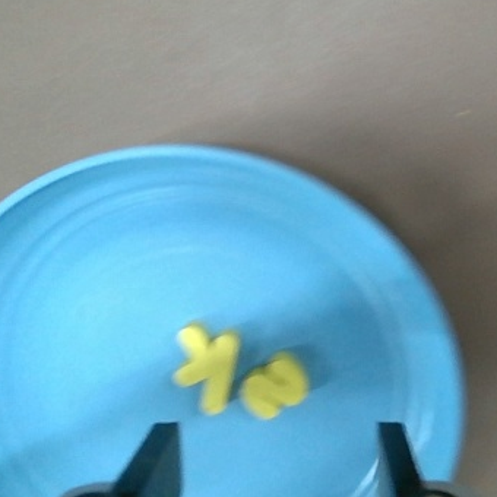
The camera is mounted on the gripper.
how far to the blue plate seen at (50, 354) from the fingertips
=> 107 mm.
